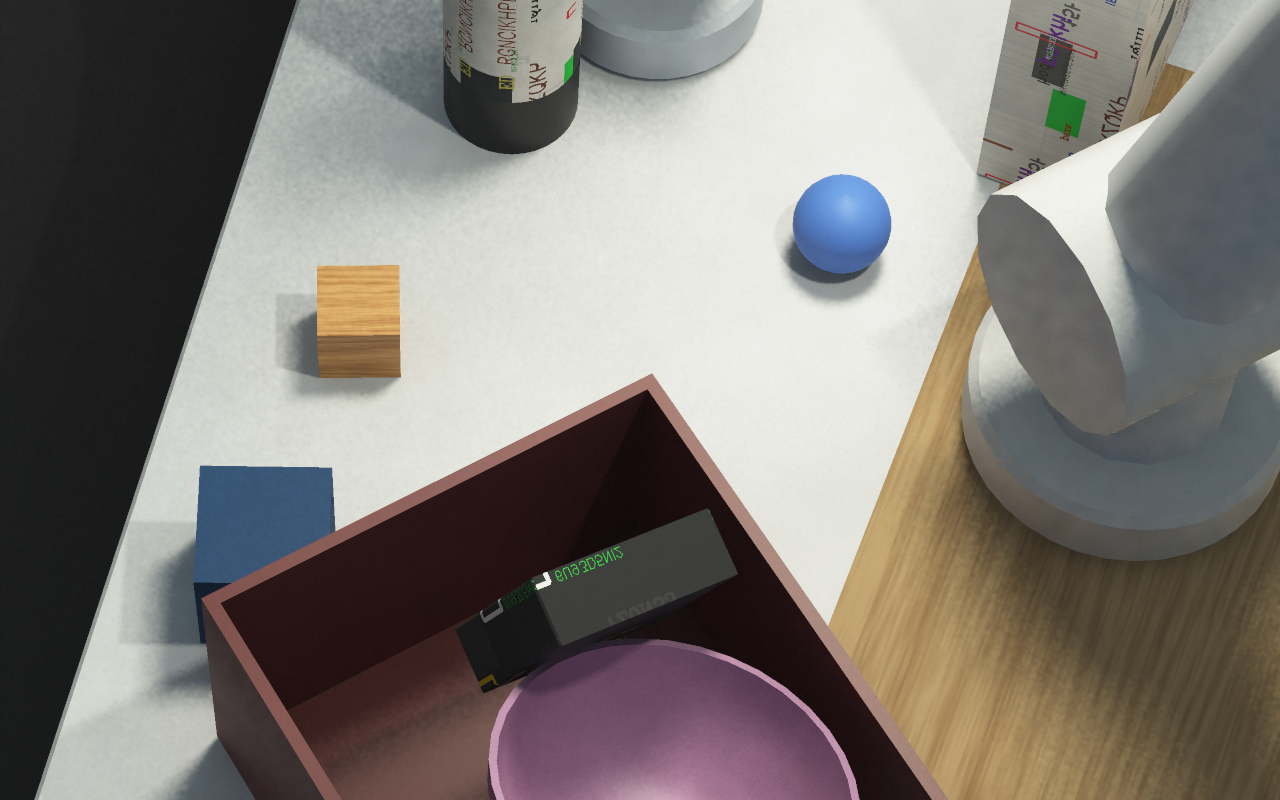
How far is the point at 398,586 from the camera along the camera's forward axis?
5.249 feet

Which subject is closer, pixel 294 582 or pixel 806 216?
pixel 294 582

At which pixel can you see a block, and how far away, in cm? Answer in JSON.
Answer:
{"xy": [358, 321], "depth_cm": 169.4}

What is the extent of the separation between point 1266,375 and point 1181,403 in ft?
0.26

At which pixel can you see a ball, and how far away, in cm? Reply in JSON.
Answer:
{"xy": [842, 223], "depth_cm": 172.3}

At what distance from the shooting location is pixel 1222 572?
1.69 m

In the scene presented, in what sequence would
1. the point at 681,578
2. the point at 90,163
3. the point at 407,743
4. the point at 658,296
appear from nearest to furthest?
1. the point at 681,578
2. the point at 407,743
3. the point at 658,296
4. the point at 90,163

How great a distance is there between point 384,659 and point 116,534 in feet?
2.38

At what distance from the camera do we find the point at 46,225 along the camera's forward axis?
2.01 metres

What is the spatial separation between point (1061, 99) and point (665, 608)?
1.076 feet

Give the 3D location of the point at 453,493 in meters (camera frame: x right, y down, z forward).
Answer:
(-0.072, 0.036, 1.561)

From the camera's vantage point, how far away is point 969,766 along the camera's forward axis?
163.8 cm

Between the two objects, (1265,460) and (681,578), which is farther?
(1265,460)

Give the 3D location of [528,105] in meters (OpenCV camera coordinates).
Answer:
(-0.048, -0.128, 1.750)

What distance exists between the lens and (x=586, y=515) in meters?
1.64

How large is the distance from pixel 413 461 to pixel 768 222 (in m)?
0.20

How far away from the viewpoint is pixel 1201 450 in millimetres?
1677

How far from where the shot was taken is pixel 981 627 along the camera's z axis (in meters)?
1.67

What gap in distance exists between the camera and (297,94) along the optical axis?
179.3cm
